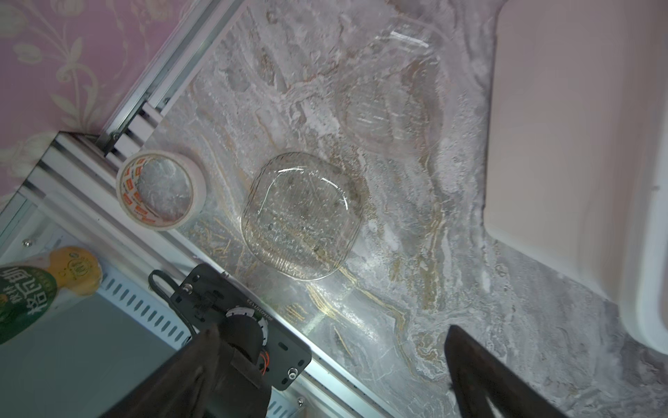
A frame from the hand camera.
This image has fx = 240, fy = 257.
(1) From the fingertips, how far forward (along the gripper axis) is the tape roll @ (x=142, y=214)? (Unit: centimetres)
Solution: Around 19.1 centimetres forward.
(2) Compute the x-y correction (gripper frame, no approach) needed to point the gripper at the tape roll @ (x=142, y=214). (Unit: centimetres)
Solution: It's 22.6 centimetres to the left and 4.9 centimetres down in the gripper's frame.
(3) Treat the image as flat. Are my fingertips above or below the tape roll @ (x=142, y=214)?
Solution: In the image, the fingertips are below the tape roll @ (x=142, y=214).
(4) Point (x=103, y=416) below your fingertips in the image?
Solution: Yes.
